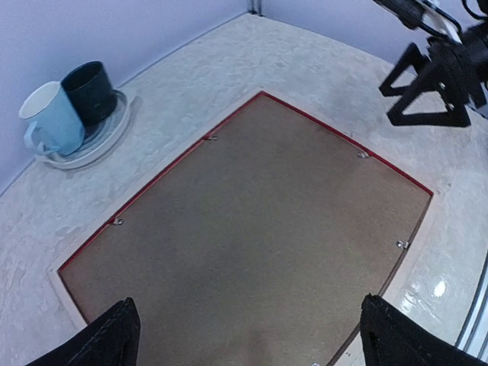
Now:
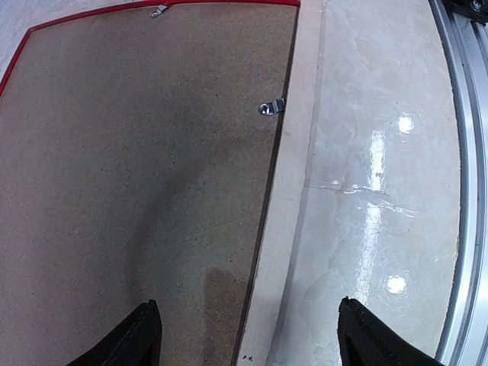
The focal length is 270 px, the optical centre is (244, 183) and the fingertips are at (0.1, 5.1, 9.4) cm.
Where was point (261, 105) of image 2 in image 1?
[398, 241]
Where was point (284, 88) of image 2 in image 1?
[410, 238]
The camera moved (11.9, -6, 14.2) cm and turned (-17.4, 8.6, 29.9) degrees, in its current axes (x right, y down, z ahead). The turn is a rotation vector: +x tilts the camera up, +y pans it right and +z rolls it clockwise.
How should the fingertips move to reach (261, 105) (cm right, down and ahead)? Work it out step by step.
Same point in image 1: (398, 241)
Lens distortion: too large to triangulate
Depth by eye ~ 16.0 cm
Right of the camera ~ 1.1 cm
Down from the camera ~ -4.8 cm
From the fingertips = (right, down, depth) - fingertips = (1.1, -4.8, 16.0) - (0.1, 5.1, 9.4) = (1.0, -9.9, 6.6) cm
Between the fingers? no
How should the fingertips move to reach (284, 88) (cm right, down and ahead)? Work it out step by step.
Same point in image 1: (410, 238)
Lens distortion: too large to triangulate
Depth by eye ~ 16.0 cm
Right of the camera ~ 2.5 cm
Down from the camera ~ -5.9 cm
From the fingertips = (right, down, depth) - fingertips = (2.5, -5.9, 16.0) - (0.1, 5.1, 9.4) = (2.4, -11.0, 6.6) cm
Between the fingers? no
